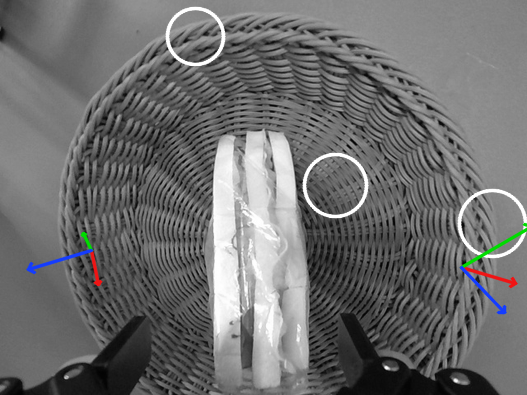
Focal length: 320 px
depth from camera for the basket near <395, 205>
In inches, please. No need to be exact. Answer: 9
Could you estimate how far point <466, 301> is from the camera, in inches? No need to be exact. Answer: 7
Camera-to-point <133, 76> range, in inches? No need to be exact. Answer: 8
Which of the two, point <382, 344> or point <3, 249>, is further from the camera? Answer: point <3, 249>
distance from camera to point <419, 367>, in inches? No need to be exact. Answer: 8
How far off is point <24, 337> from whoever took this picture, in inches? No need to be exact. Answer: 14
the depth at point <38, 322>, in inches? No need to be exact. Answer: 13
